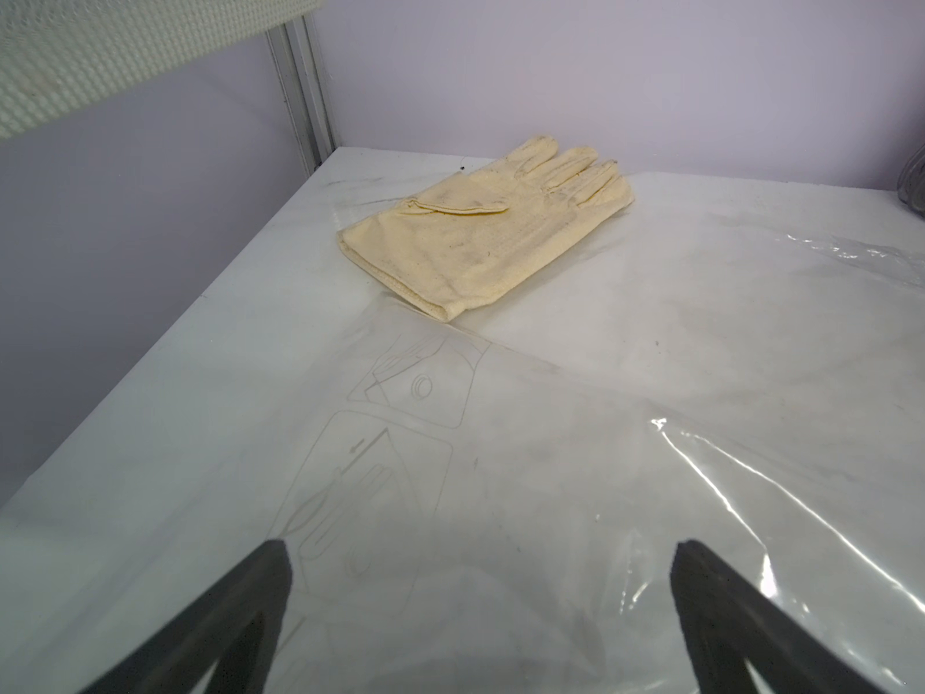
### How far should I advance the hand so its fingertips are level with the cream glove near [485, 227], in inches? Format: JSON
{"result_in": 9.7}

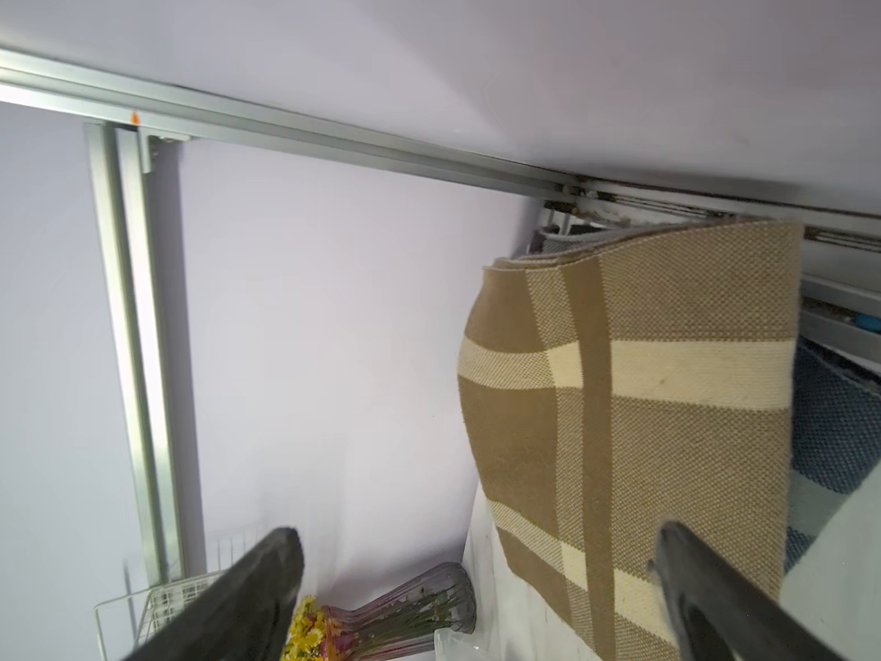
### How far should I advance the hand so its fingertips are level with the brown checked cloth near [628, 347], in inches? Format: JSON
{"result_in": 5.4}

